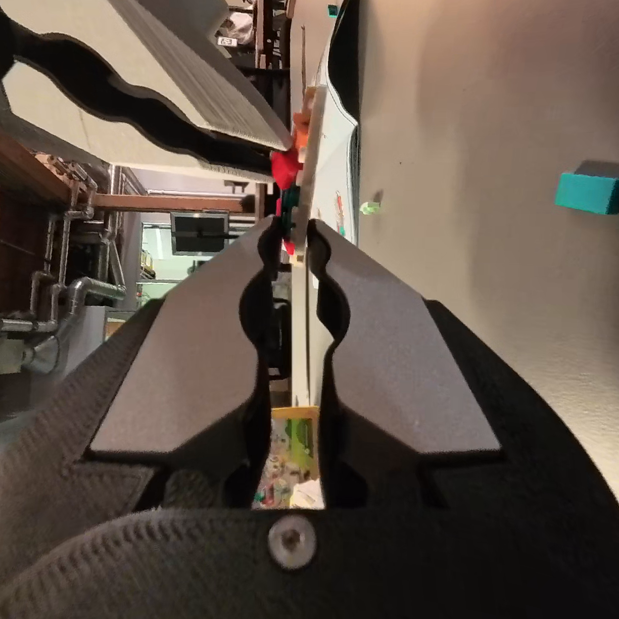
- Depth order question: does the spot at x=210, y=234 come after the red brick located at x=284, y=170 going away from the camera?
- Yep.
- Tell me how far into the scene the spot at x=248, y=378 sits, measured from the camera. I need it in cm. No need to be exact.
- 8 cm.
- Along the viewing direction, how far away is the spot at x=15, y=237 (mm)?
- 4391 mm.
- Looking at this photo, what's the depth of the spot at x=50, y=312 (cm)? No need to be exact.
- 444 cm.
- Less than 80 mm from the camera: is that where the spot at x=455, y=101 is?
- Nope.
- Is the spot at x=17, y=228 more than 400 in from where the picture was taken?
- Nope.
